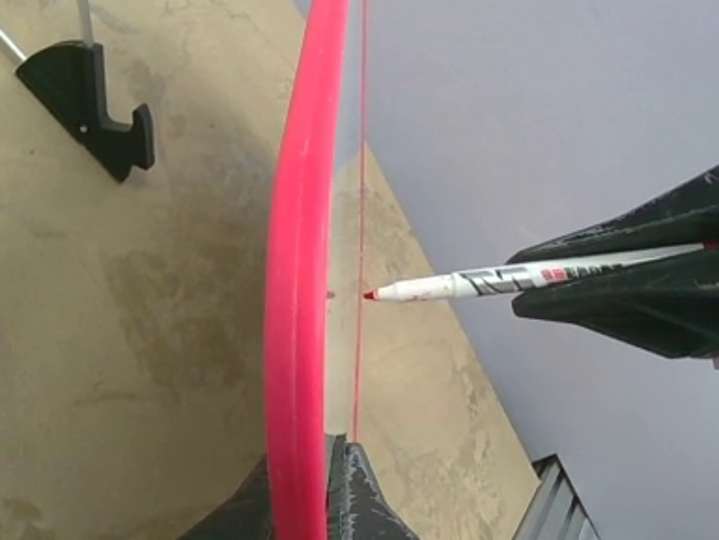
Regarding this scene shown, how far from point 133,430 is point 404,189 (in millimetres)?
460

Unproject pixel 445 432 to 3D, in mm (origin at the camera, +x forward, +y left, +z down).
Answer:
(564, -68, 128)

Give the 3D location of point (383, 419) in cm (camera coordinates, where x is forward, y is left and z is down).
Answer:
(49.8, -1.7, 10.4)

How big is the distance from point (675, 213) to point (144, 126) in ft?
0.83

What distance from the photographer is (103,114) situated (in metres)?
0.37

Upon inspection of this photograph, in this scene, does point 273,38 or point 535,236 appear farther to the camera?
point 535,236

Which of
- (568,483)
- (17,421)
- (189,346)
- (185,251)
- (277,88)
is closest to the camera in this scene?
(17,421)

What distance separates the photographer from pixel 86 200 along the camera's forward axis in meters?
0.36

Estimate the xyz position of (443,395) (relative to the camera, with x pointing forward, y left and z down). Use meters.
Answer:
(0.594, -0.069, 0.103)

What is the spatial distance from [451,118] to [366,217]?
14.4cm

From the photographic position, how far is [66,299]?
0.32 meters

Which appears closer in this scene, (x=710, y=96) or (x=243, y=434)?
(x=243, y=434)

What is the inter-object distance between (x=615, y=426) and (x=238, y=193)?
0.43 m

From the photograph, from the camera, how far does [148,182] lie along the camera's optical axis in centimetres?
40.8

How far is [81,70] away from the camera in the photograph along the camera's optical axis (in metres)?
0.36

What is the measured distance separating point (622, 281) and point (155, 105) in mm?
307

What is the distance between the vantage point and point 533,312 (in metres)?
0.27

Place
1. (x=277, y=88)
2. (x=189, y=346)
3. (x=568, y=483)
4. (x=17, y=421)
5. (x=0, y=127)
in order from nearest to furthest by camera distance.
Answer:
1. (x=17, y=421)
2. (x=0, y=127)
3. (x=189, y=346)
4. (x=277, y=88)
5. (x=568, y=483)

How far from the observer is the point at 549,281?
0.870 feet

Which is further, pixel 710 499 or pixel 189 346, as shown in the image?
pixel 710 499

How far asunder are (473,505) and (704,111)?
0.37 meters

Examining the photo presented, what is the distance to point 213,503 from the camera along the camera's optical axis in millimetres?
334

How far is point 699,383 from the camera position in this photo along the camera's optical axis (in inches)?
25.40
